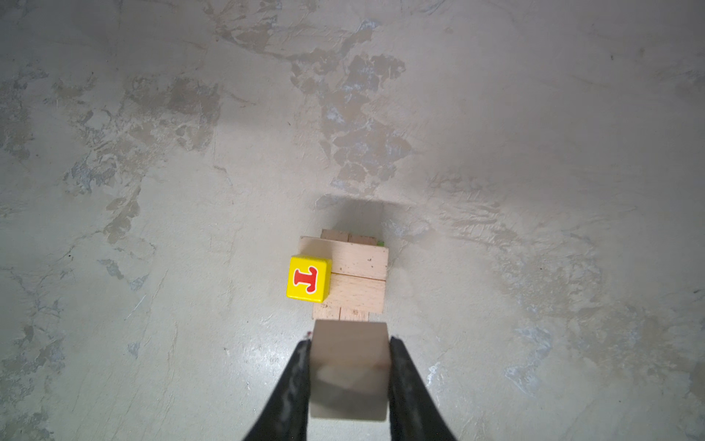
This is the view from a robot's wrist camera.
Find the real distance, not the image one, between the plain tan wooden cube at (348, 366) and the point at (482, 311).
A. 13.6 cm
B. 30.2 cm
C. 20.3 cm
C
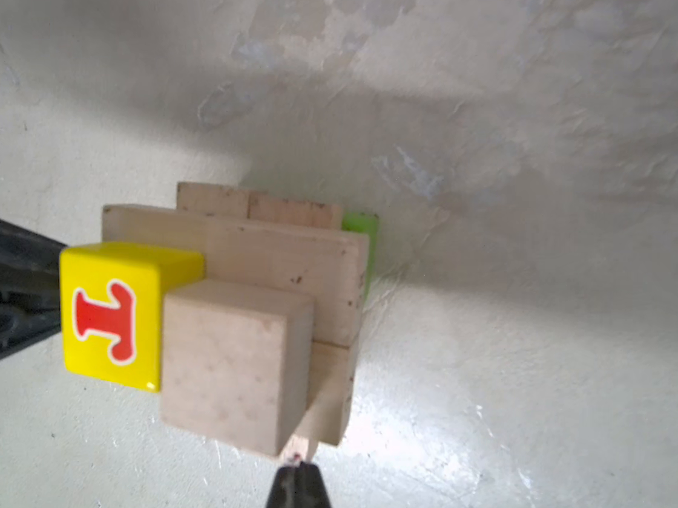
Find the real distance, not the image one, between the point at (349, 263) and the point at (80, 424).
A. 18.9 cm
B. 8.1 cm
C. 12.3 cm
A
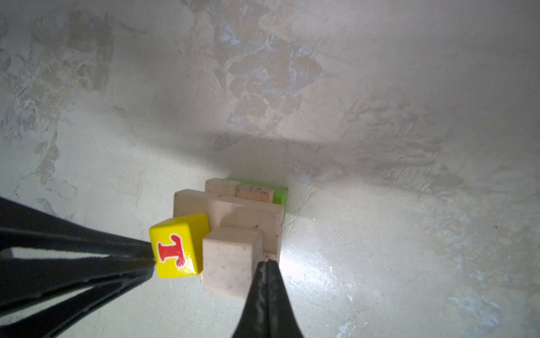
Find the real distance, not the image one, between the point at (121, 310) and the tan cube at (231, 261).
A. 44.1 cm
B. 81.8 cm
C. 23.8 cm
C
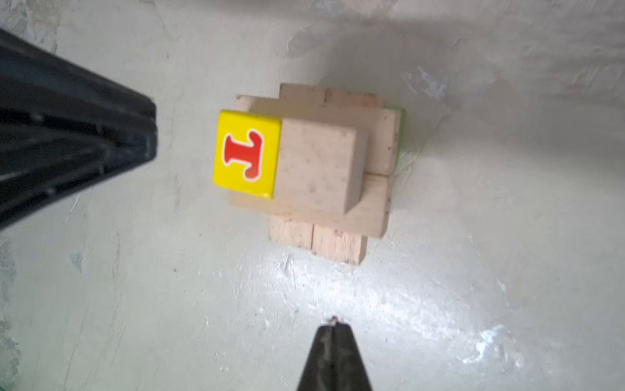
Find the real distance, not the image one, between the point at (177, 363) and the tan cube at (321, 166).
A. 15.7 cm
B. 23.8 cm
B
